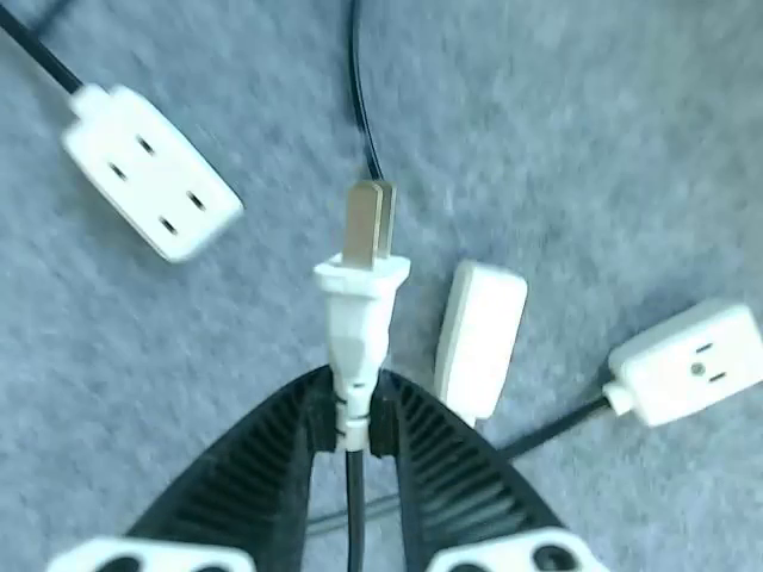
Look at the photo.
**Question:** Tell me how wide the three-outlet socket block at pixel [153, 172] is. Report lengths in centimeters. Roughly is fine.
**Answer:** about 3 cm

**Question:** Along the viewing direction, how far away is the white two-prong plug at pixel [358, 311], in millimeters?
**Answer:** about 111 mm

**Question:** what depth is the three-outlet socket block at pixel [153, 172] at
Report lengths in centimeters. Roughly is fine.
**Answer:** about 17 cm

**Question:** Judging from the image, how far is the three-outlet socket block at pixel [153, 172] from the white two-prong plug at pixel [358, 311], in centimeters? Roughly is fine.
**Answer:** about 10 cm

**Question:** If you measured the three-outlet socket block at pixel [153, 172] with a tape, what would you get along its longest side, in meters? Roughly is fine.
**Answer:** about 0.06 m

